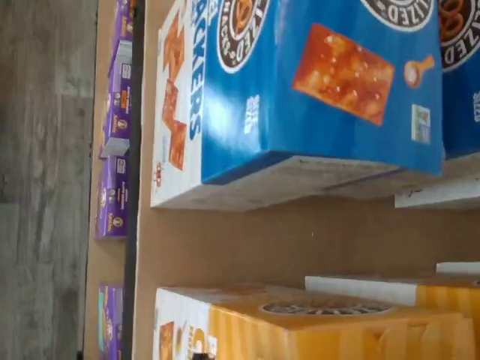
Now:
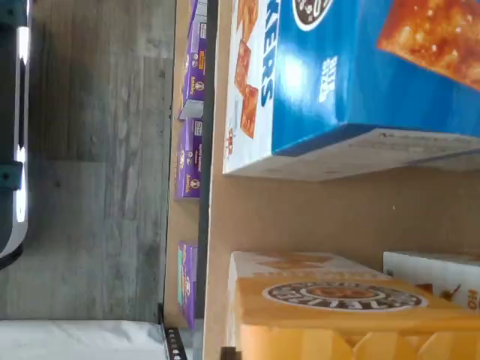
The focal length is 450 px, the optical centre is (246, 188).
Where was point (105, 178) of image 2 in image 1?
[18, 219]
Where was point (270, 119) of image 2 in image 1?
[199, 151]
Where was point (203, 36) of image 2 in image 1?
[126, 76]
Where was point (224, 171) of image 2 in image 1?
[152, 203]
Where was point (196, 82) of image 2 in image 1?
[118, 121]
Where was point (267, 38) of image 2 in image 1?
[194, 79]
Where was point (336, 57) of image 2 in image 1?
[258, 96]
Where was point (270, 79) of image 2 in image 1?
[198, 115]
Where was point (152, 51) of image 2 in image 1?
[71, 90]
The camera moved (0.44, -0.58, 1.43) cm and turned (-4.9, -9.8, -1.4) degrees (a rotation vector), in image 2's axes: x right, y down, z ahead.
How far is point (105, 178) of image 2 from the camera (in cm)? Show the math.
Match in image 1: (18, 219)
Lens distortion: small
Corrected for the turn = (18, 219) rotated by (4.9, 9.8, 1.4) degrees = (108, 175)
Disparity in x = 108 − 105 = 3 px, too small to triangulate
Estimated depth ≈ 101.4 cm
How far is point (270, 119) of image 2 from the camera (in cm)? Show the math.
Match in image 1: (199, 151)
Lens distortion: small
Corrected for the turn = (199, 151) rotated by (4.9, 9.8, 1.4) degrees = (278, 112)
Disparity in x = 278 − 270 = 8 px, too small to triangulate
Estimated depth ≈ 20.7 cm
